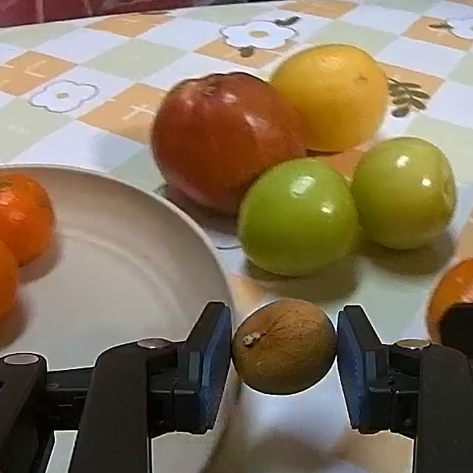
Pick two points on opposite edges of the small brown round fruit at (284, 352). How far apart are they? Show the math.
True span ≈ 2.5 cm
Endpoints: (282, 395), (287, 300)
Apparent span = √((287 - 282)² + (395 - 300)²) = 95 px
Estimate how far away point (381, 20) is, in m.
0.480
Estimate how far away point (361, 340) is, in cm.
12.6
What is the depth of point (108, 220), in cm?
24.9
